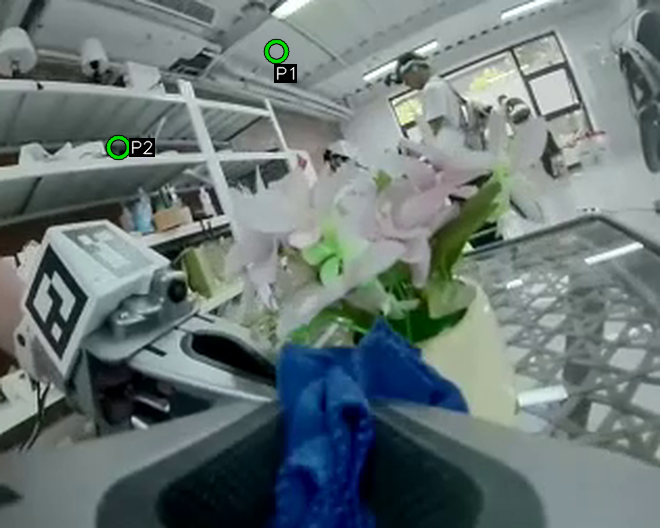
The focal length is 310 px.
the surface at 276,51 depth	3.30m
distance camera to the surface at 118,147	1.93m
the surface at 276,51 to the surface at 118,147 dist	2.38m
